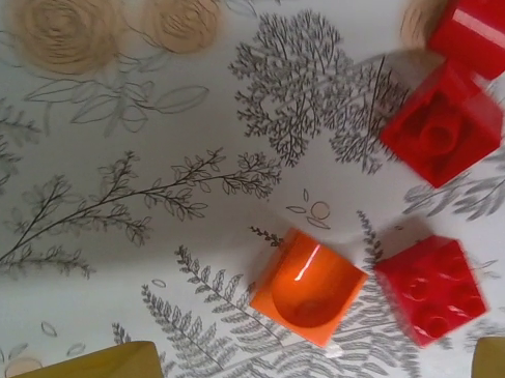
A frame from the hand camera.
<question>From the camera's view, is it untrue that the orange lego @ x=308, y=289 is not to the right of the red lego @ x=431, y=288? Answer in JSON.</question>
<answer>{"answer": "no"}</answer>
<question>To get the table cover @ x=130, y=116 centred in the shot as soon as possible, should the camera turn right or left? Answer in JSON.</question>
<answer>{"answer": "left"}</answer>
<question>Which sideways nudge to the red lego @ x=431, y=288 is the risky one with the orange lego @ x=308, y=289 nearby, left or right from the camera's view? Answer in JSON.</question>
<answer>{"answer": "left"}</answer>
